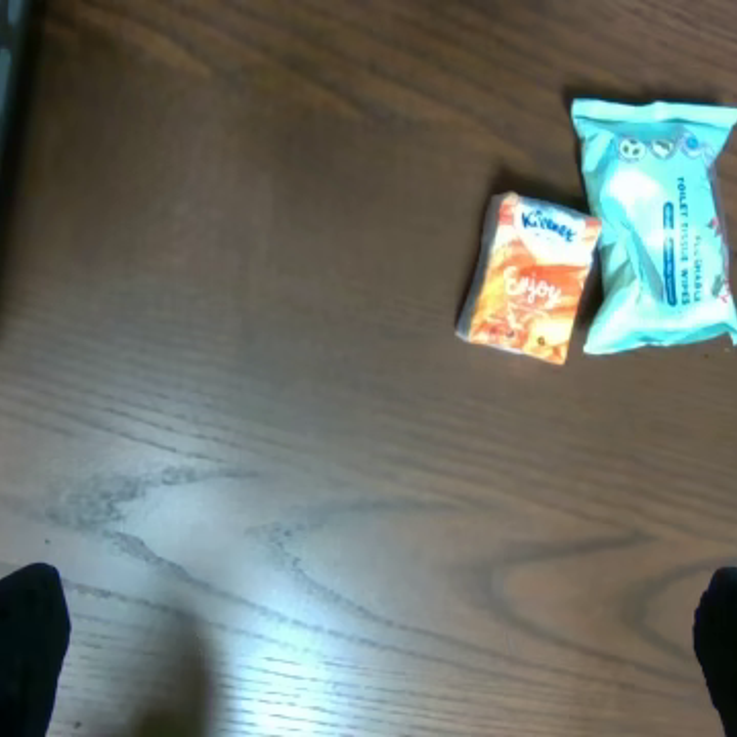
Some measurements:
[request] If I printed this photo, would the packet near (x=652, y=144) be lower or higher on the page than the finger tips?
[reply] higher
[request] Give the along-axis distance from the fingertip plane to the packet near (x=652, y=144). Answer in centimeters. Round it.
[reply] 26
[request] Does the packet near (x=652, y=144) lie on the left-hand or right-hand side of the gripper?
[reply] right
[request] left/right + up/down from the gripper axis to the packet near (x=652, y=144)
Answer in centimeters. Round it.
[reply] 13 to the right and 3 up
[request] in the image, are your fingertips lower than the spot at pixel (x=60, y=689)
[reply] no
